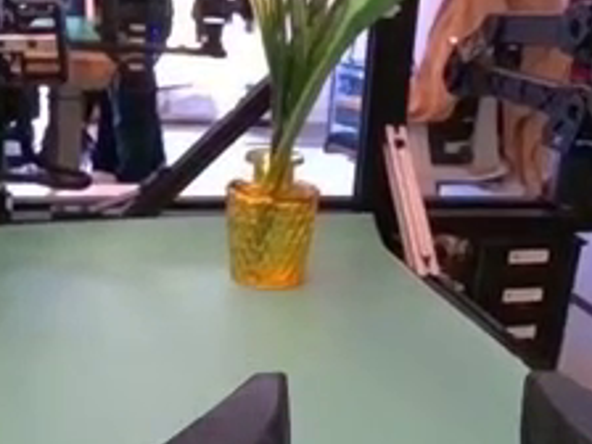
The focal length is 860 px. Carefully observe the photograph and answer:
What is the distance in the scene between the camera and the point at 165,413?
472 mm

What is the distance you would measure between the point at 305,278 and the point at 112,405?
0.812 feet

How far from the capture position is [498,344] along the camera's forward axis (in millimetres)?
591

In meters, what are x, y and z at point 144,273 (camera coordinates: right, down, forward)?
(-0.117, 0.041, 0.669)

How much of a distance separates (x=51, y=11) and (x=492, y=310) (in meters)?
0.52

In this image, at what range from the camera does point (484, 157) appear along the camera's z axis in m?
2.75

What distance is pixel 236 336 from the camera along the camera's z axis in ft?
1.89

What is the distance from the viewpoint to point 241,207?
65.7 cm

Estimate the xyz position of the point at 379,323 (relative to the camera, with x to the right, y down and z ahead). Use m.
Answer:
(0.060, 0.074, 0.614)

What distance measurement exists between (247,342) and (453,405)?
0.476ft

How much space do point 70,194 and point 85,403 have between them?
0.34 m

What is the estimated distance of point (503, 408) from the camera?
0.51 m

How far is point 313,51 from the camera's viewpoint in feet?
1.95

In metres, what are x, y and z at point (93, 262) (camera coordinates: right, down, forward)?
(-0.159, 0.033, 0.683)

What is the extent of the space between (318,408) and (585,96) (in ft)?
1.70

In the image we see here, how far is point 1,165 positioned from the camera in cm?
72.9

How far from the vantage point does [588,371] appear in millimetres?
2666
